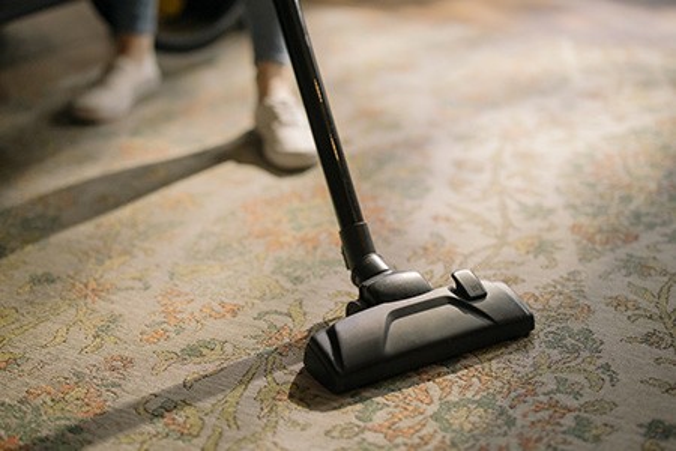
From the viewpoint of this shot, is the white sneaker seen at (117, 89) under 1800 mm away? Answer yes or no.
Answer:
No
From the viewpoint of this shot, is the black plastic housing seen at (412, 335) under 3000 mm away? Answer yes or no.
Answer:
Yes
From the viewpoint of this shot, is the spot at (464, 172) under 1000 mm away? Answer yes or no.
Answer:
No
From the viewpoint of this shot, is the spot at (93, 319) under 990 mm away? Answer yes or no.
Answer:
No
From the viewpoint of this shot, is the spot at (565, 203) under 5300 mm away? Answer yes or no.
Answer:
Yes
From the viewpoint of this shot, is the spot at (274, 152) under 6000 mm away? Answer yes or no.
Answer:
Yes
